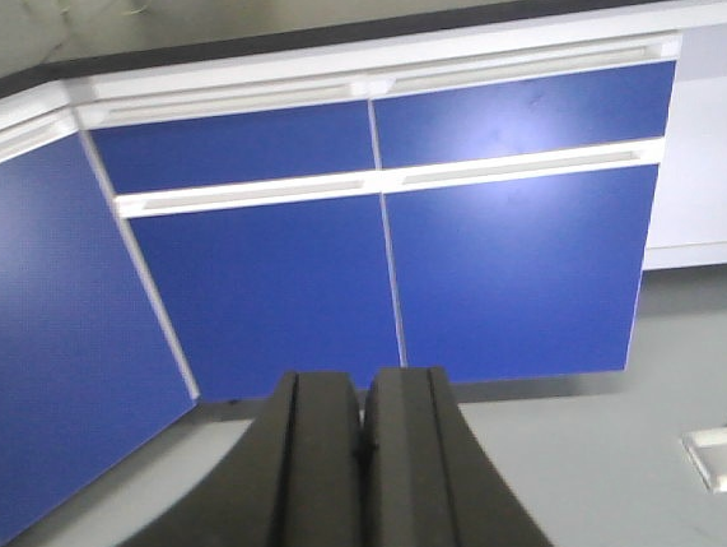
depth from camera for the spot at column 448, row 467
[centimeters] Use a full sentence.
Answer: Seen from the camera, the spot at column 448, row 467 lies at a depth of 8.7 cm.
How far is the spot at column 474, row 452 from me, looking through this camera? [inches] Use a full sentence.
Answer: The camera is separated from the spot at column 474, row 452 by 3.6 in.
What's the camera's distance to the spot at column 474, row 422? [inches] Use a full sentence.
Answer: The spot at column 474, row 422 is at a depth of 46.4 in.
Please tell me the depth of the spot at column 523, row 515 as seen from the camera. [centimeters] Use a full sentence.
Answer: Relative to the camera, the spot at column 523, row 515 sits at a depth of 7.8 cm.
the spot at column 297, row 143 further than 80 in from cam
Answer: no
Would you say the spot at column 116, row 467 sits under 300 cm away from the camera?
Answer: yes
